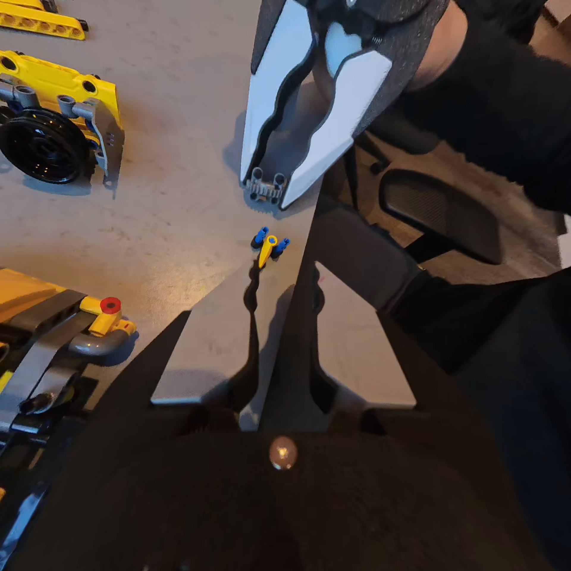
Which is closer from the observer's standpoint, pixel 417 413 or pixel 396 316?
pixel 417 413

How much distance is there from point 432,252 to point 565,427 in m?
0.31

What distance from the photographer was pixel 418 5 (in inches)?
4.76

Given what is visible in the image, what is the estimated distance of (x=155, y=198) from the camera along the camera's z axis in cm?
15.8

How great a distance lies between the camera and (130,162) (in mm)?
158

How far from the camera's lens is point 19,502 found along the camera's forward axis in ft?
0.30

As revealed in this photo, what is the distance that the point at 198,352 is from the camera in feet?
0.25

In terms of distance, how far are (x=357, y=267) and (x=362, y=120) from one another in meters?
0.19

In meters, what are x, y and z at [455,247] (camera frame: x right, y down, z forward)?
(0.246, -0.055, 0.348)

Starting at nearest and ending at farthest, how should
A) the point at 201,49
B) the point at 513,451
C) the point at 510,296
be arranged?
the point at 513,451
the point at 201,49
the point at 510,296

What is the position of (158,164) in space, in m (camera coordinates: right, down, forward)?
(-0.087, -0.083, 0.165)

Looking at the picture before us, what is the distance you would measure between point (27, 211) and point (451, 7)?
30.0 cm

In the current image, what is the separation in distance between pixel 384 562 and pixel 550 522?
0.732 feet

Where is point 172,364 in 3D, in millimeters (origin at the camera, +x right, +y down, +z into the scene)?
(-34, 24, 73)

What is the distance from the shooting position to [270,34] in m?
0.14

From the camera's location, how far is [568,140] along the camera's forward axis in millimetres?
233

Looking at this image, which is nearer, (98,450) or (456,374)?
(98,450)

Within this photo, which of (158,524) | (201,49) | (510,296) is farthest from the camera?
(510,296)

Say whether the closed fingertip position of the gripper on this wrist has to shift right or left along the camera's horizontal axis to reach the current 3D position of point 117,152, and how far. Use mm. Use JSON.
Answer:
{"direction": "left", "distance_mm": 103}

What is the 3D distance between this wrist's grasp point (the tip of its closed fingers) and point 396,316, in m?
0.21

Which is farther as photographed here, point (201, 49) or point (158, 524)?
point (201, 49)

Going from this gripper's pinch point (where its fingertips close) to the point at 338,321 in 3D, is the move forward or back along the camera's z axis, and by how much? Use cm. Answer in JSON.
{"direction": "back", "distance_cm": 6.3}

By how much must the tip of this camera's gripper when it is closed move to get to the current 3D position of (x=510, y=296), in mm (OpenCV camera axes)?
(233, 26, 96)

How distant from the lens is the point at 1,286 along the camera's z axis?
0.09 m

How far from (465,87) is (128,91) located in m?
0.28

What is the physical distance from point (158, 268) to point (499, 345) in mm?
277

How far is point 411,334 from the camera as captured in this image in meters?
0.27
